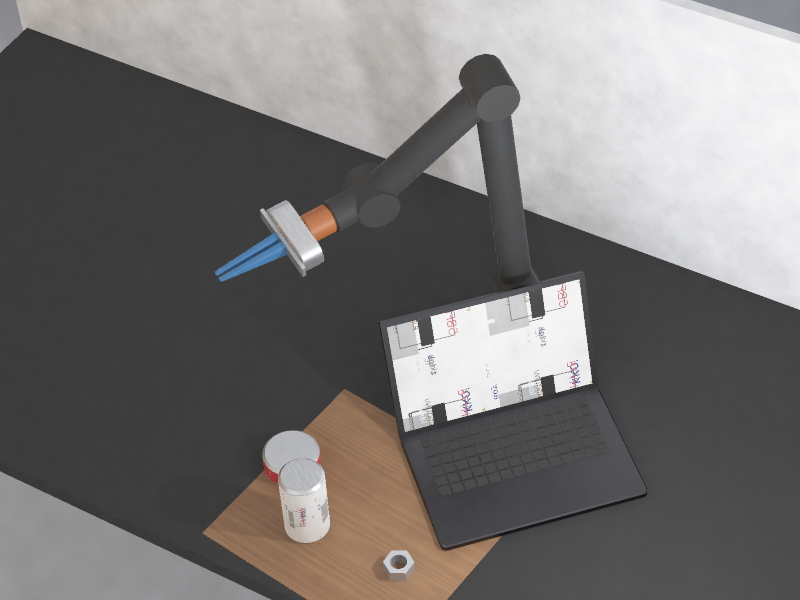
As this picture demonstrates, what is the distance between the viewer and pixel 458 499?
2.797 metres

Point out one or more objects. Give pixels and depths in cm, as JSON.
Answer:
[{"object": "can", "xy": [288, 451], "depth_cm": 284.0}]

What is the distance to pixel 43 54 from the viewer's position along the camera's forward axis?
3.536m

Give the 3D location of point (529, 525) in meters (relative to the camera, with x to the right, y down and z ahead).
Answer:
(0.186, 0.325, 2.764)

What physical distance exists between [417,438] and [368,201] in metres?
0.382

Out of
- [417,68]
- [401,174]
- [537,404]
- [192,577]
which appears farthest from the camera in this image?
[192,577]

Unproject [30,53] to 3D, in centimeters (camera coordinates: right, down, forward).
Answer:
(-68.1, -45.4, 353.9)

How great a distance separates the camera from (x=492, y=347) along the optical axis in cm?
285.8

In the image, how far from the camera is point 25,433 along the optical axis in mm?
2929

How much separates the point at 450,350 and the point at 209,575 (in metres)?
1.152

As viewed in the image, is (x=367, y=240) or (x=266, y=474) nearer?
(x=266, y=474)

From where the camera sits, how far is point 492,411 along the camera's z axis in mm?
2900

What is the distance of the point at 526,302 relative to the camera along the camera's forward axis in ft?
9.333

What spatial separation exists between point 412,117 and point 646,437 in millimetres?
699

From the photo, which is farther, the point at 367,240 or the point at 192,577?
the point at 192,577

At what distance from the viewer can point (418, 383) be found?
9.350 ft

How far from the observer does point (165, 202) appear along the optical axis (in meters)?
3.259

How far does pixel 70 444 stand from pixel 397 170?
26.30 inches
